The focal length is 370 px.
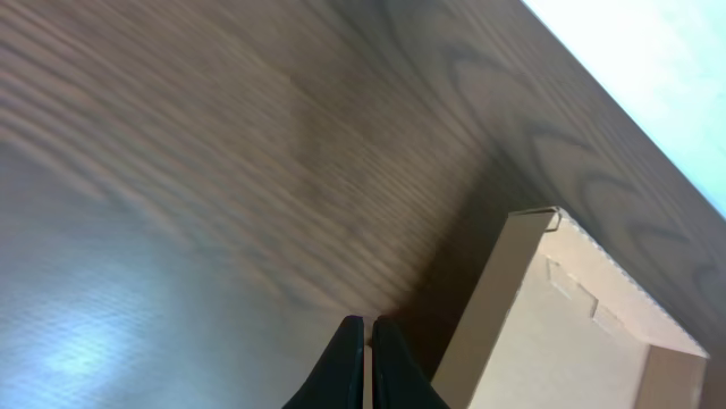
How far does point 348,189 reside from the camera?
297mm

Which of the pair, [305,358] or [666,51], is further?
[666,51]

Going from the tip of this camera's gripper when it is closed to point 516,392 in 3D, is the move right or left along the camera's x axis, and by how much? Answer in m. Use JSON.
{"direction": "right", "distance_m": 0.103}

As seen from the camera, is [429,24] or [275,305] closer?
[275,305]

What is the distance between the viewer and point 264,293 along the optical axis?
0.904 feet

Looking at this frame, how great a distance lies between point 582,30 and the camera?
0.36 m

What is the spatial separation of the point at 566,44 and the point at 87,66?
41.9 cm

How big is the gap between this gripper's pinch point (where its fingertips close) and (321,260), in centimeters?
19.9

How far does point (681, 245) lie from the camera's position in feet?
1.52

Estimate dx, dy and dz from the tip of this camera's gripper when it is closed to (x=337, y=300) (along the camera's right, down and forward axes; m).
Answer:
(-0.023, 0.043, 0.201)

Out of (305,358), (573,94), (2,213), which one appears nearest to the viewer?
(2,213)

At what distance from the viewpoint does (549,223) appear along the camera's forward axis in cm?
22.8

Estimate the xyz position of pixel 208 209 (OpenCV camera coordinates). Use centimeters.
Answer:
(-11.2, 0.3, 25.9)

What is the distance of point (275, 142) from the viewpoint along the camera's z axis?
0.27 metres

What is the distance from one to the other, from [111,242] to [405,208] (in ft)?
0.71

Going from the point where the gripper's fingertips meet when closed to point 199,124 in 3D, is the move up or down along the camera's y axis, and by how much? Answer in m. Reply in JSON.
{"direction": "up", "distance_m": 0.090}

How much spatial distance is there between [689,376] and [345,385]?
1.139ft

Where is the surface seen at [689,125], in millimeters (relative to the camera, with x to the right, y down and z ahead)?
(351, -86, 397)

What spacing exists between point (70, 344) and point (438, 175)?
29.3 cm

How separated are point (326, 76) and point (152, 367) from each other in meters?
0.24

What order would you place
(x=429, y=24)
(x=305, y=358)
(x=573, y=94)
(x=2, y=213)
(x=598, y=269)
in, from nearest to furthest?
(x=2, y=213)
(x=598, y=269)
(x=305, y=358)
(x=429, y=24)
(x=573, y=94)

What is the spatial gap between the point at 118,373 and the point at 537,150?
1.300ft

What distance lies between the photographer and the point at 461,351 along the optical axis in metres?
0.21

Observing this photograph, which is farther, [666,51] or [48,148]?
[666,51]

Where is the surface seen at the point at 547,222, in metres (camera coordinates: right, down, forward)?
(0.113, 0.011, 0.230)

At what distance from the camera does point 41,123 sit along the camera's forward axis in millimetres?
223

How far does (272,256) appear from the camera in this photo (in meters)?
0.28
